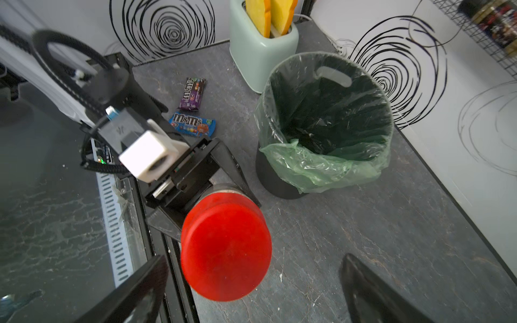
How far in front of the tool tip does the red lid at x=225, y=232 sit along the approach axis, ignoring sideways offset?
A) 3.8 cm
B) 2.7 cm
B

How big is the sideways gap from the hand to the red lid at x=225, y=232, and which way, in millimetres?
left: 20 mm

